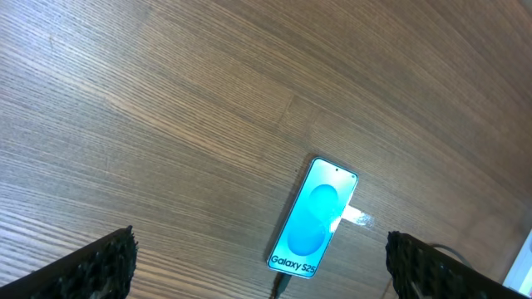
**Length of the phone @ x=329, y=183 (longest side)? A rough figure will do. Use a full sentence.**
At its longest, the phone @ x=329, y=183 measures roughly 15 cm.

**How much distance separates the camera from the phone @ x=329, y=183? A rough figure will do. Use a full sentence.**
The phone @ x=329, y=183 appears at a camera distance of 33 cm.

